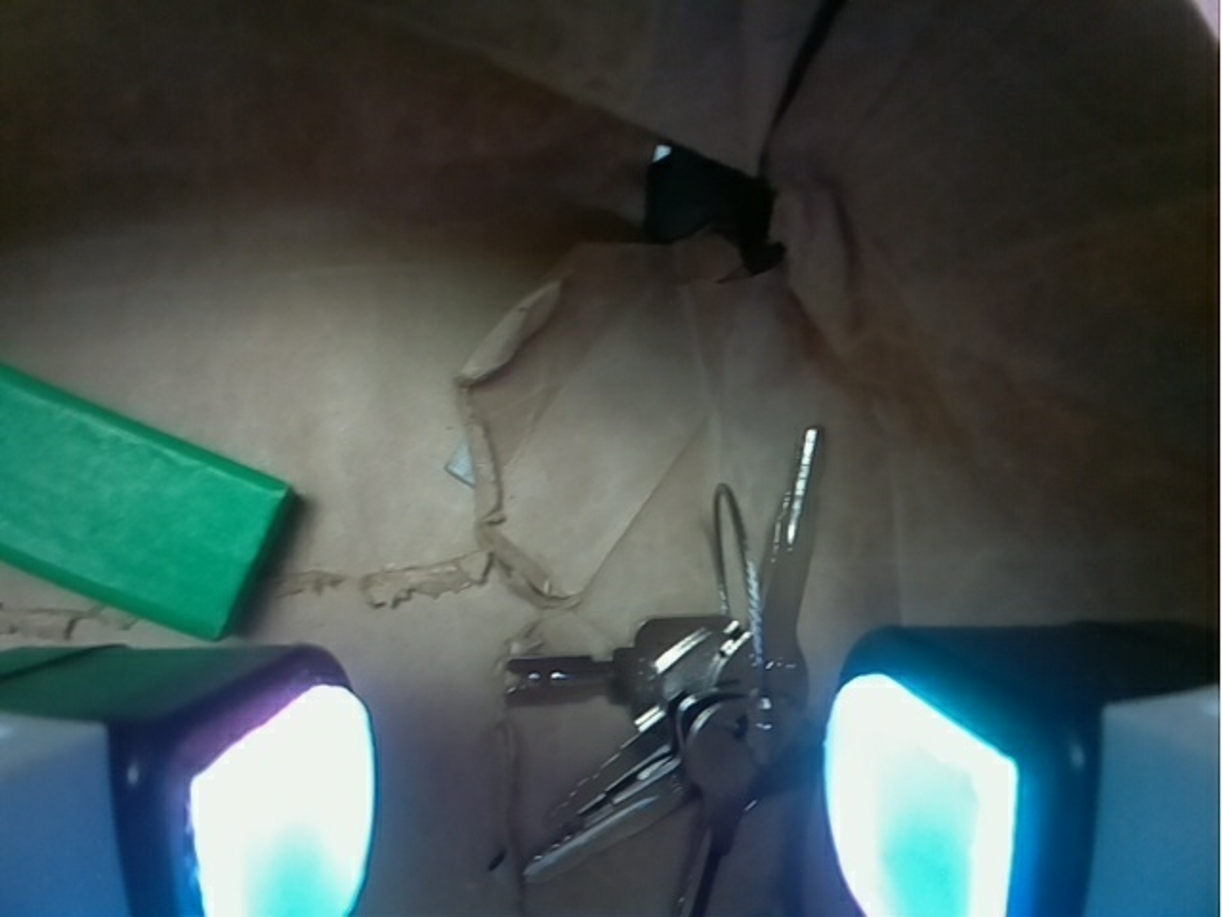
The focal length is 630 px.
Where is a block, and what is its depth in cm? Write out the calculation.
Location: (125, 514)
Endpoints: (79, 591), (148, 427)
Apparent span = sqrt((148 - 79)^2 + (591 - 427)^2) = 178 px
Actual span ≈ 2.9 cm
Depth = focal length * actual span / apparent span = 630 * 2.9 / 178 = 10.3 cm
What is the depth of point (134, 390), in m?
0.116
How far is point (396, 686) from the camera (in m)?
0.119
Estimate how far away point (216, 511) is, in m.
0.104
